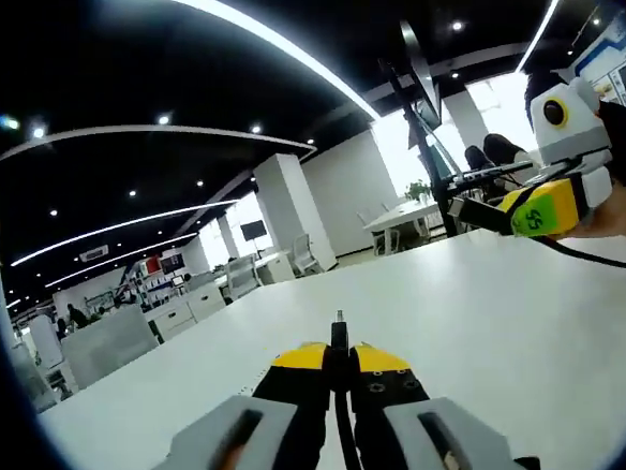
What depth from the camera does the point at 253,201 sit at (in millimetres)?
6115

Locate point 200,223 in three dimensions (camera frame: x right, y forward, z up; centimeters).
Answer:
(-324.3, 594.8, 32.0)

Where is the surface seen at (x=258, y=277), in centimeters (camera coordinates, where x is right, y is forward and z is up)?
(-71.1, 285.9, -54.8)

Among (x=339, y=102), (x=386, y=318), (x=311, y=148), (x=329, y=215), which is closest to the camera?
(x=386, y=318)

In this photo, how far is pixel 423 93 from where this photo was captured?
562 mm

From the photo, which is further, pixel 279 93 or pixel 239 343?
pixel 279 93

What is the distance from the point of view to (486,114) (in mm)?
2944

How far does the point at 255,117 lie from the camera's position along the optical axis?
3.168 metres

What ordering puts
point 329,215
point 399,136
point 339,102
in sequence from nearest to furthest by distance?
point 339,102
point 399,136
point 329,215

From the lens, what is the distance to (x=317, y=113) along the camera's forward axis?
3685mm

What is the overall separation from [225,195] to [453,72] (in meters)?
5.872

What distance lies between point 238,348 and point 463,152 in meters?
4.758

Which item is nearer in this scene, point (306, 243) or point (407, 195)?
point (407, 195)

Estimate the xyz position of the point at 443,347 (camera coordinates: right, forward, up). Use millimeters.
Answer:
(132, 185, -118)

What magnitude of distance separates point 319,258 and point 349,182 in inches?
73.75

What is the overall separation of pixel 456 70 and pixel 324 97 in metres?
2.408

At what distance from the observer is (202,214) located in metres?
5.692

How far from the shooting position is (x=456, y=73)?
7.900 ft

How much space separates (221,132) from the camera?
8.957ft

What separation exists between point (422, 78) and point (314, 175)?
4.977 metres

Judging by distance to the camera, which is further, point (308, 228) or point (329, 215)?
point (329, 215)

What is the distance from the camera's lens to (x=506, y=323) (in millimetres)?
155

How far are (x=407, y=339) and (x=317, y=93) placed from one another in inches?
145.42
